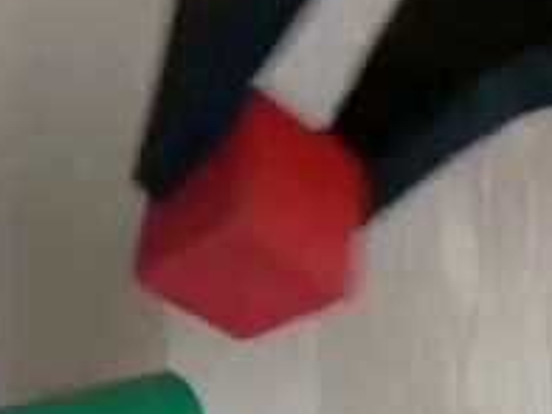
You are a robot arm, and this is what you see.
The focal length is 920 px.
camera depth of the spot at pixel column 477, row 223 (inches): 12.2
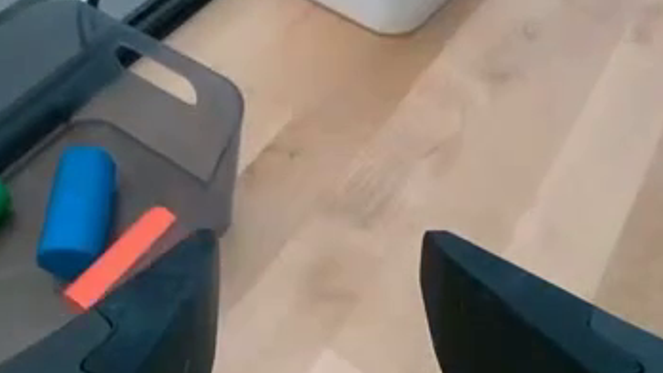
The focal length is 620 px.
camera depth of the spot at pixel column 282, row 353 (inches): 11.5
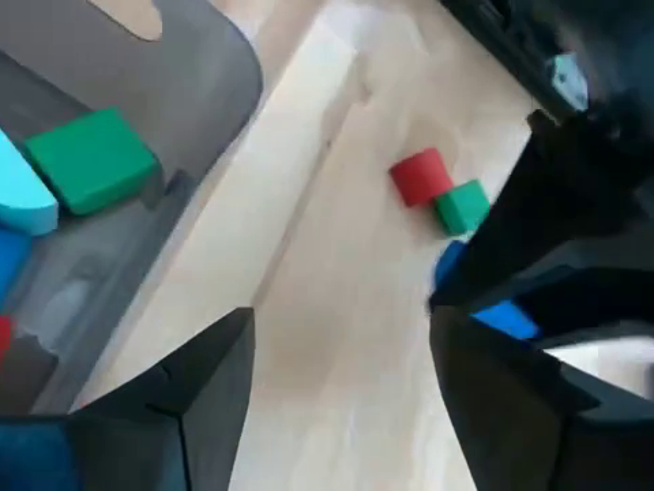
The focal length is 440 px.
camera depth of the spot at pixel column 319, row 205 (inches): 9.7
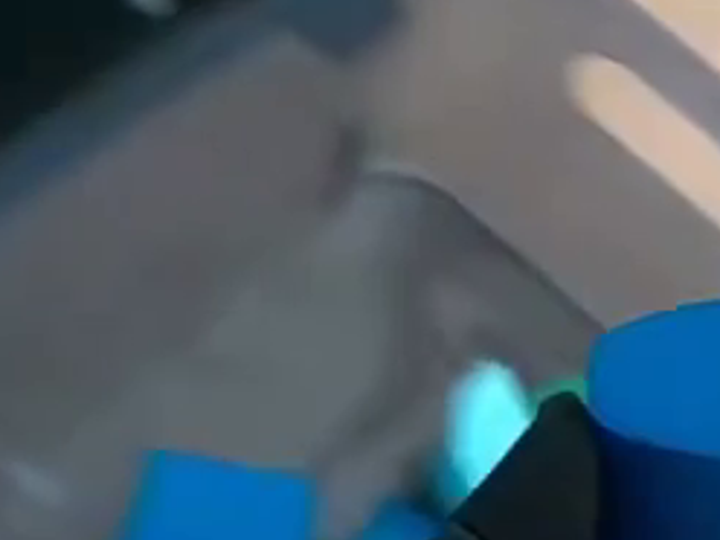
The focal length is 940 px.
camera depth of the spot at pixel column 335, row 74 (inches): 9.9
